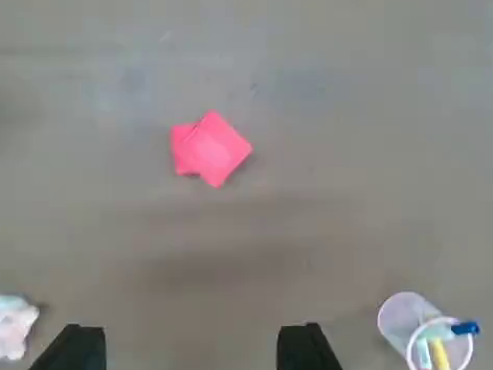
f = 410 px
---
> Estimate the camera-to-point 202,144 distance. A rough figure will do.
approx. 43 cm
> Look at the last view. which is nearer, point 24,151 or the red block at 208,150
the red block at 208,150
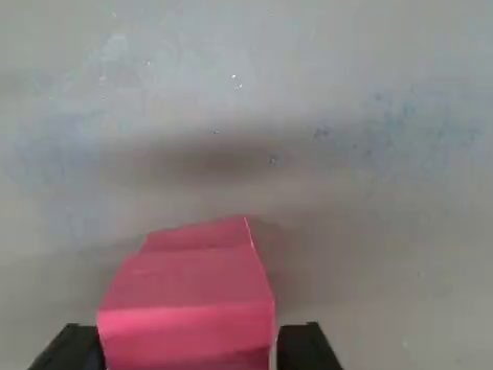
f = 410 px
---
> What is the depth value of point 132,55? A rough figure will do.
approx. 23 cm
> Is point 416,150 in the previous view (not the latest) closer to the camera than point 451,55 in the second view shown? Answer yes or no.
no
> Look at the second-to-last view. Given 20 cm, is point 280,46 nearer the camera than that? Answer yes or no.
no
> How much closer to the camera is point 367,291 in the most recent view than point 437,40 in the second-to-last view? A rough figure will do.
31 cm
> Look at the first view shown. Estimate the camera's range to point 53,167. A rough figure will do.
approx. 53 cm
